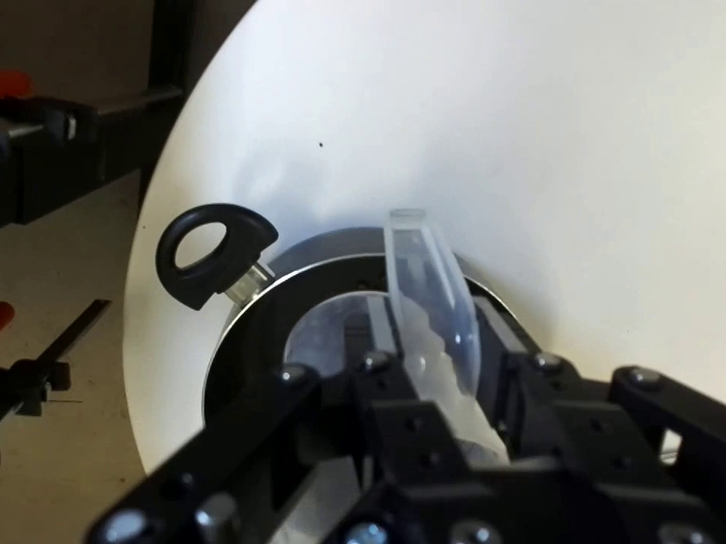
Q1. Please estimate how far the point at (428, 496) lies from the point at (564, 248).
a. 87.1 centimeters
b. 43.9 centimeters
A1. b.

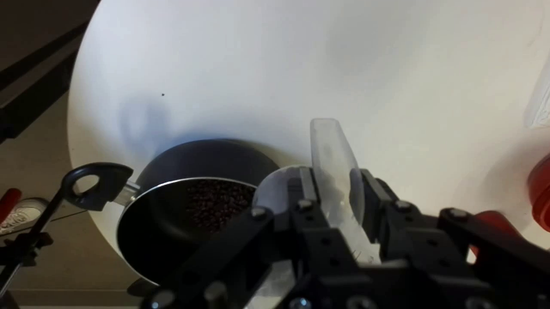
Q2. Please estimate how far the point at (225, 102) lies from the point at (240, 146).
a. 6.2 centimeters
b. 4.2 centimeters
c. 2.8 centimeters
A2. a.

